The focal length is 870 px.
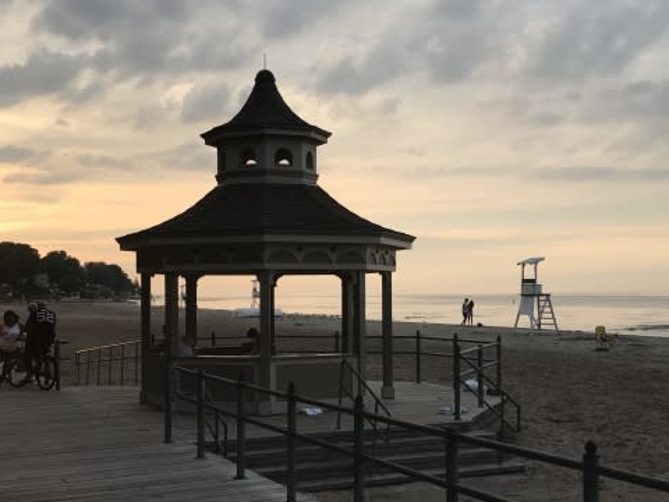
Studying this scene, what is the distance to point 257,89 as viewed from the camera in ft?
49.7

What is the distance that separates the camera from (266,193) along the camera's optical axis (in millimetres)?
14171

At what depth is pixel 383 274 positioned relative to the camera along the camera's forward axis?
573 inches

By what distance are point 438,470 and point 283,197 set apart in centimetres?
536

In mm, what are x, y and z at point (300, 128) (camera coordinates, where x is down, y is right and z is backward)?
(-2033, -570, -14425)

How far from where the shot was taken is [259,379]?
41.9ft

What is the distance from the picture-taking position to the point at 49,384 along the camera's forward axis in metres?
15.2

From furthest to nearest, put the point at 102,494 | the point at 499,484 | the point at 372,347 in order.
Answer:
the point at 372,347, the point at 499,484, the point at 102,494

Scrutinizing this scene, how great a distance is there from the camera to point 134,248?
1426 centimetres

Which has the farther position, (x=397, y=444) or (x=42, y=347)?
(x=42, y=347)

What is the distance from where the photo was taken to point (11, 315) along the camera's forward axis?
15.7 m

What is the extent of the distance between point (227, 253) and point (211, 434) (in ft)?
11.0

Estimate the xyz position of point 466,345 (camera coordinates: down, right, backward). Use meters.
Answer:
(4.56, 6.39, -42.05)

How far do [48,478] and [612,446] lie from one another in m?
9.88

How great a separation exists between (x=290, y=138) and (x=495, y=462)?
6312 mm

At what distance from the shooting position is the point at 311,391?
13.1 meters

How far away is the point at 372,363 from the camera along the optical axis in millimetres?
27683

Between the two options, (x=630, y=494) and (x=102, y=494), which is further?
(x=630, y=494)

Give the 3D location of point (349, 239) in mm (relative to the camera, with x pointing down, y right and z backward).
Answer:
(-180, 221, -13127)

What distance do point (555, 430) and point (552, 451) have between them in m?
2.01

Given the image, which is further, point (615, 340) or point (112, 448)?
point (615, 340)

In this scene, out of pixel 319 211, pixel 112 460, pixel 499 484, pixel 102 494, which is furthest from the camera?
pixel 319 211

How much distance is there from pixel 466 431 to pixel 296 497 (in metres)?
5.20
